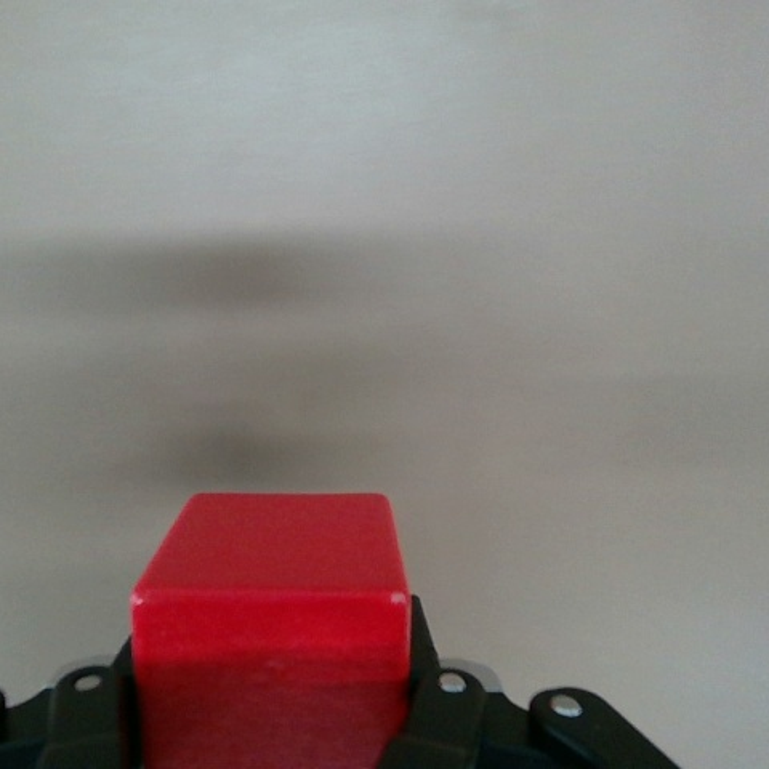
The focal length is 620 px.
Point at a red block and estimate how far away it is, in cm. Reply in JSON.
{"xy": [273, 596], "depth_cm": 11.1}
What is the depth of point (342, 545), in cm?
12.8
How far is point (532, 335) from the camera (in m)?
0.302
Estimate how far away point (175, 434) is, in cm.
30.1
